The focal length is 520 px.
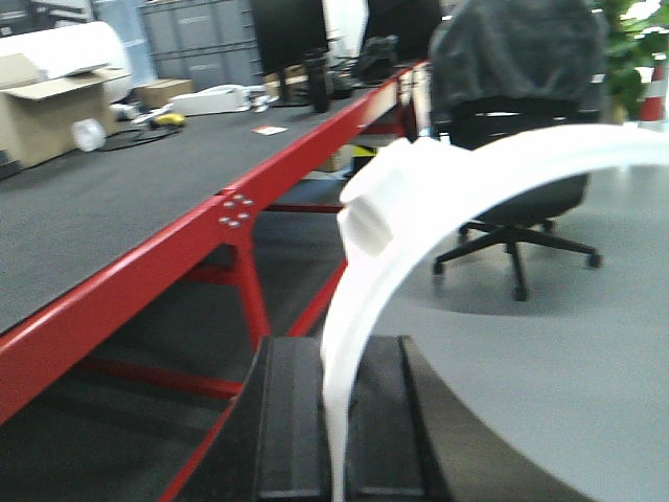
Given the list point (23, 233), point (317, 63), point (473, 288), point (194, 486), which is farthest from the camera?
point (473, 288)

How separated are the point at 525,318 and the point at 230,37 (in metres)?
1.753

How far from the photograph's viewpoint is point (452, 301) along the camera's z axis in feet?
6.607

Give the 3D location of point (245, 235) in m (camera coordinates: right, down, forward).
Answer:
(-0.215, 0.009, 1.292)

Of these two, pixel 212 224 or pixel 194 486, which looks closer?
pixel 194 486

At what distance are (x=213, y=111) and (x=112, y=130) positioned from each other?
0.384m

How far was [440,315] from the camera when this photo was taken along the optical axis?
6.383ft

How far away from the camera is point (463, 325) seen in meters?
1.874

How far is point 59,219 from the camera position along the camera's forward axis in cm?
122.6

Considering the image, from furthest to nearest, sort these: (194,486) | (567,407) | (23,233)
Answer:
(567,407) → (23,233) → (194,486)

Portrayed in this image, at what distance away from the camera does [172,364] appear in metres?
1.959

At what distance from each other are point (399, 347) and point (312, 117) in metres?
1.747

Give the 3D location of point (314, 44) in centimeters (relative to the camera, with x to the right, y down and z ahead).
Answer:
(-8.1, -73.4, 211.8)

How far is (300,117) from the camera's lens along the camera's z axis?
1834 mm

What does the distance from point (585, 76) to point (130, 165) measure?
1.590 metres

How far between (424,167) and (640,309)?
2005 mm

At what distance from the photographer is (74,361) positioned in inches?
34.08

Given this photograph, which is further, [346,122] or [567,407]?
[346,122]

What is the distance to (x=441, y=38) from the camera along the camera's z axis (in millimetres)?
2115

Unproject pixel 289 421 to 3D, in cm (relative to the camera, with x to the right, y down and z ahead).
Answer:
(-0.7, 3.0, 8.6)

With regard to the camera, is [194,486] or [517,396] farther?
[517,396]

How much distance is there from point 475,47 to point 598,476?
4.954ft

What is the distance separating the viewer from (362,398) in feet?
0.302
